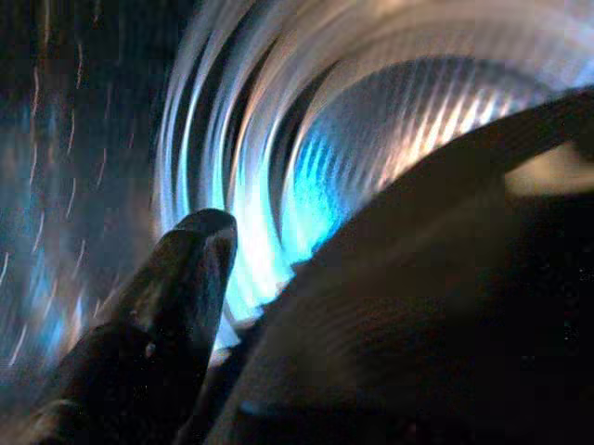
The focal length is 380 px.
Prompt: Compare point x=321, y=204 with point x=53, y=411: which one is closer to the camera? Tell me briefly.
Response: Point x=53, y=411 is closest.

Prompt: Which has the lower depth value, point x=131, y=75 or point x=94, y=425? Tell me briefly.
Response: The nearer one is point x=94, y=425.

Prompt: what depth is point x=438, y=95 at
Give it in centimeters. Tell me briefly.
Response: The camera is 37.0 cm from point x=438, y=95.

Prompt: Check whether the distance from the camera to point x=177, y=308 exceeds 8 cm. Reply YES or NO.
Response: NO

Prompt: Report the point-to-point distance between point x=131, y=75 and point x=53, y=411. Give it in centimeters. Tell me briefly.
Response: Roughly 38.2 cm.

Prompt: Point x=200, y=72 — depth, in centimeters? Tell me briefly.
Response: 42.2 cm or so.

